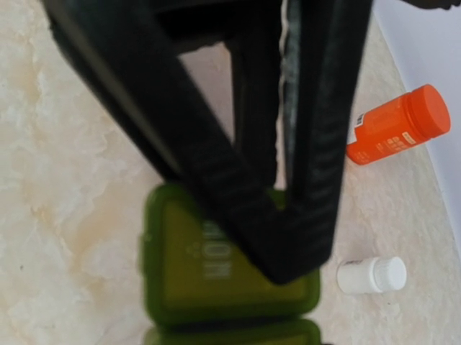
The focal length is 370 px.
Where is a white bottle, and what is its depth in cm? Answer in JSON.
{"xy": [375, 274], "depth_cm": 29.7}
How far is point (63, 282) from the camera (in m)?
0.206
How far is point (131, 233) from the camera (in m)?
0.239
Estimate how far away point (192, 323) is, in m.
0.082
